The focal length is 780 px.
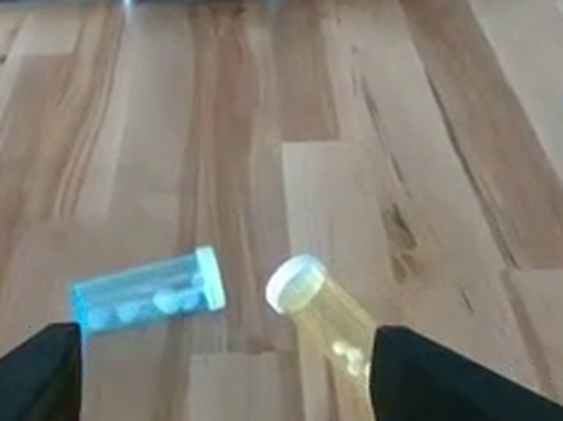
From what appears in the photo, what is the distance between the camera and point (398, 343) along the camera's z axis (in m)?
0.10

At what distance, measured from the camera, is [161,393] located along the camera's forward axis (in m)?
0.30

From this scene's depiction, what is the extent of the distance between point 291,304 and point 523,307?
0.316 ft

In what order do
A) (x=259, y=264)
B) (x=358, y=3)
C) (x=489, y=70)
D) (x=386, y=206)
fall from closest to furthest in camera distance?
(x=259, y=264)
(x=386, y=206)
(x=489, y=70)
(x=358, y=3)

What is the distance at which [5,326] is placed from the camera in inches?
12.82

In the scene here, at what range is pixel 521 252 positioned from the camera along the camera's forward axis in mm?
360

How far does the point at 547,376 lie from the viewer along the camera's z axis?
1.013 ft

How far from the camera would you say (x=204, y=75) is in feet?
1.58

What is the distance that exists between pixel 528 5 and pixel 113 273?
35.2 cm

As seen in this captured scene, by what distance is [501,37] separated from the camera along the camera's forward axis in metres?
0.51

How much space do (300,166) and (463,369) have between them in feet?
1.05

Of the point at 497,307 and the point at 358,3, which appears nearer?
the point at 497,307

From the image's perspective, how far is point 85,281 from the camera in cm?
34.7

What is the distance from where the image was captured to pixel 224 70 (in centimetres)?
48.4

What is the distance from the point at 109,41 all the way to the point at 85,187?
6.27 inches

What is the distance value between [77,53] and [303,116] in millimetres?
167

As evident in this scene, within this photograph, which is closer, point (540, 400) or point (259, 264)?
point (540, 400)

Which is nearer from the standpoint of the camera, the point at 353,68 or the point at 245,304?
the point at 245,304

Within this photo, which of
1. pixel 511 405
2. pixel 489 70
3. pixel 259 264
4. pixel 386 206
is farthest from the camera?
pixel 489 70

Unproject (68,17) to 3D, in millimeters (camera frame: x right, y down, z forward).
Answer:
(-154, -139, 547)

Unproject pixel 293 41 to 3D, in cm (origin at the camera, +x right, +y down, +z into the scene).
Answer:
(0.6, -10.9, 51.1)

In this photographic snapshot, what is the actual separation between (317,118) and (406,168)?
64mm

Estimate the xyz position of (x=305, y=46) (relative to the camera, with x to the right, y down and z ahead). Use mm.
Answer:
(14, -105, 505)
